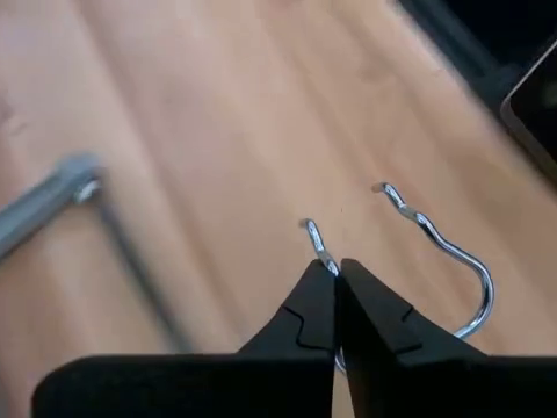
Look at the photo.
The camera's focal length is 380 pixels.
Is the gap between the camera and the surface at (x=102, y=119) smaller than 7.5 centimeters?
no

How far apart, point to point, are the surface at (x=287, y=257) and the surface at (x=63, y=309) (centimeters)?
approximately 8.5 centimeters

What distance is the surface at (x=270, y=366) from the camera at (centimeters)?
approximately 3.5 centimeters

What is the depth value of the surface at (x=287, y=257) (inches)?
approximately 5.7 inches

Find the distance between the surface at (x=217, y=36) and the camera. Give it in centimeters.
approximately 18.5 centimeters

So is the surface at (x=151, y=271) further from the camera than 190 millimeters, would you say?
no

